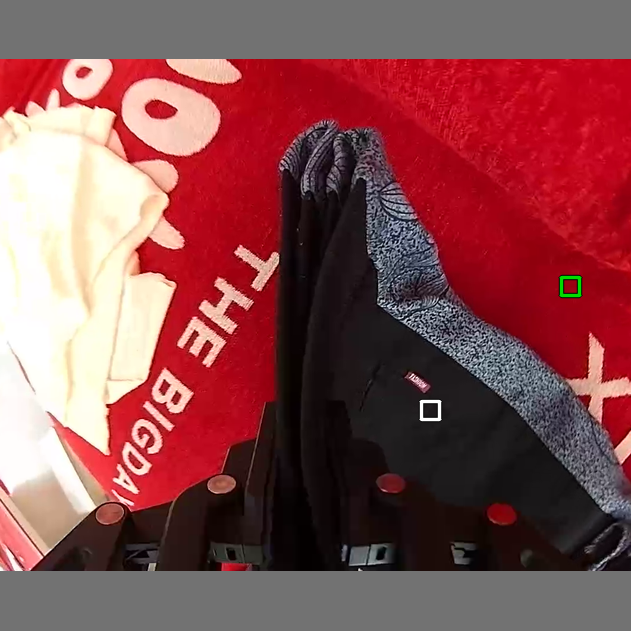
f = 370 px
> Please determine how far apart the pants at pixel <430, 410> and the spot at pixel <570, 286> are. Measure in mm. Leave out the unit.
131
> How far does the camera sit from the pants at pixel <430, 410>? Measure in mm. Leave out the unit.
222
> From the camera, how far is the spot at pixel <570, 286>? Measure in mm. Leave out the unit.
210
